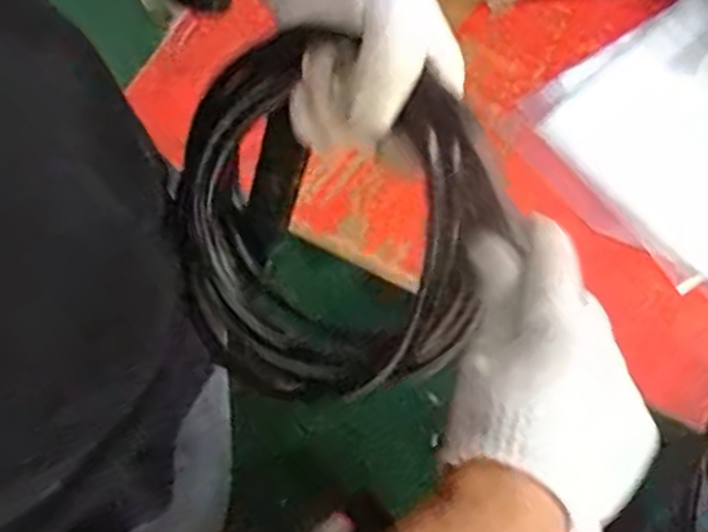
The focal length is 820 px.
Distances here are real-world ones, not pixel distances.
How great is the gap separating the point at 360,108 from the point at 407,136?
0.03m

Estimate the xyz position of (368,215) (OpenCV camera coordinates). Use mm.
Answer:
(15, -51, 823)

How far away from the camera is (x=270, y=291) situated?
57.5 centimetres

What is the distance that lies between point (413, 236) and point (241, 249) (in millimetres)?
280

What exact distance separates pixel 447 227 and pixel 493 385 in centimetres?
9.2

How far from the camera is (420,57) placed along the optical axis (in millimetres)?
414

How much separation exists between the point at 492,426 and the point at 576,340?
0.06m

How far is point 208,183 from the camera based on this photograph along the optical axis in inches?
19.74

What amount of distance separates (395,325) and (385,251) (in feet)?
0.26

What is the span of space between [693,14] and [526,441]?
0.70 meters

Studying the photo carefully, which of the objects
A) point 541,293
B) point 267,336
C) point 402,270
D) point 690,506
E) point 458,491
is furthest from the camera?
point 402,270

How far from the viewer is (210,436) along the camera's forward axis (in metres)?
0.71

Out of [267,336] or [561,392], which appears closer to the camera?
[561,392]

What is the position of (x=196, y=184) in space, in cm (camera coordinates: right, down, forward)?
(-9.6, -5.0, 50.5)

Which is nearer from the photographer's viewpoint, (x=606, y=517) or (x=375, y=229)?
(x=606, y=517)

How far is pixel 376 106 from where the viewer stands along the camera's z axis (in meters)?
0.41

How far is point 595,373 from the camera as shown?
376mm

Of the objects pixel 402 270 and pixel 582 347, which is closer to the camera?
pixel 582 347

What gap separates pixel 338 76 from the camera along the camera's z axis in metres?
0.42

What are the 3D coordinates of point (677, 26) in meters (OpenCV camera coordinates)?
(0.358, -0.265, 0.883)

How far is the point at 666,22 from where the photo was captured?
0.88 meters

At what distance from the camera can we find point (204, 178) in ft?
1.65

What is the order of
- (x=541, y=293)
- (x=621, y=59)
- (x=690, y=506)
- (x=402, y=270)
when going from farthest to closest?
(x=621, y=59), (x=402, y=270), (x=690, y=506), (x=541, y=293)
